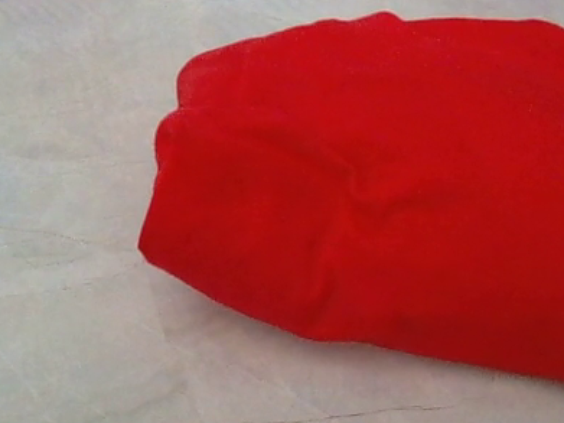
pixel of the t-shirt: column 476, row 234
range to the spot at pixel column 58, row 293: 22.0 centimetres
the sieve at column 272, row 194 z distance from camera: no sieve visible
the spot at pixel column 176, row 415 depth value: 17.8 centimetres
